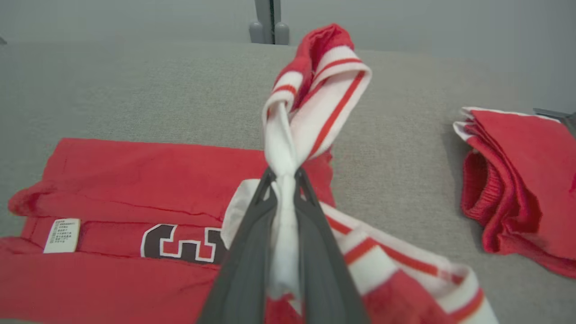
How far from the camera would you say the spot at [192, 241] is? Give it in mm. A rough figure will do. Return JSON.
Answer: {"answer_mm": 192}
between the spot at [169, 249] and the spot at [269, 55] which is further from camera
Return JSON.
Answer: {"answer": "spot at [269, 55]"}
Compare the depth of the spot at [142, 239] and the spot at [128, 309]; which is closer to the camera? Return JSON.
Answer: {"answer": "spot at [128, 309]"}
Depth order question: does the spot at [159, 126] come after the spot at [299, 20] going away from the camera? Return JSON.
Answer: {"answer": false}
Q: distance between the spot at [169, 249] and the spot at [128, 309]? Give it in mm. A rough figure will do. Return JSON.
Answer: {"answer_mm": 52}
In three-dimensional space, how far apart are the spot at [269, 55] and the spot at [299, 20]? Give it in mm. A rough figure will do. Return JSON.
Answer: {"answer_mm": 309}
